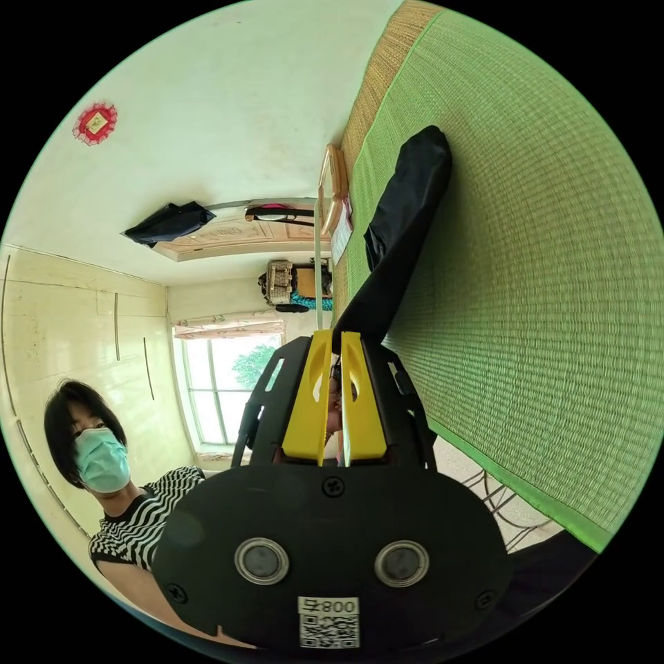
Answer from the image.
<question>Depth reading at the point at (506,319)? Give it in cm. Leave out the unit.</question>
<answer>16</answer>
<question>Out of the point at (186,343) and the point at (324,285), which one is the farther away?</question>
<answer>point at (186,343)</answer>
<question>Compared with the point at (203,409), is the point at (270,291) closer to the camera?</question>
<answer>Yes</answer>
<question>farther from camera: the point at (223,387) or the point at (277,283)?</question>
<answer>point at (223,387)</answer>
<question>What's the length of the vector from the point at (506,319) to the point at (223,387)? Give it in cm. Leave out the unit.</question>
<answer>415</answer>
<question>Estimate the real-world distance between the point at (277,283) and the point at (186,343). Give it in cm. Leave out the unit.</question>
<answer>241</answer>
